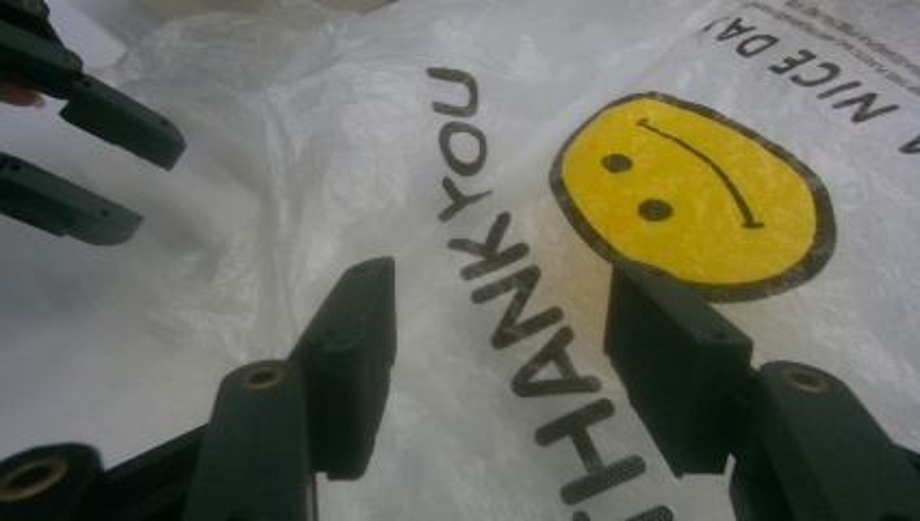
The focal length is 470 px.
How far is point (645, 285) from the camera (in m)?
0.088
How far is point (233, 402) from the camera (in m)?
0.062
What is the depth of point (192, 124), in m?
0.281
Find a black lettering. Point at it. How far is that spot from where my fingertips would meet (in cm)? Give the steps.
Where the fingertips would meet: at (496, 288), depth ≈ 11.2 cm
Black lettering: at (573, 385), depth ≈ 18.2 cm
Forward = object depth - fingertip depth = 18.2 - 11.2 = 7.0 cm
Right of the fingertips ≈ 3.5 cm
Down from the fingertips ≈ 4.2 cm
Total distance = √(forward² + right² + down²) = √(7.0² + 3.5² + 4.2²) = 8.9 cm
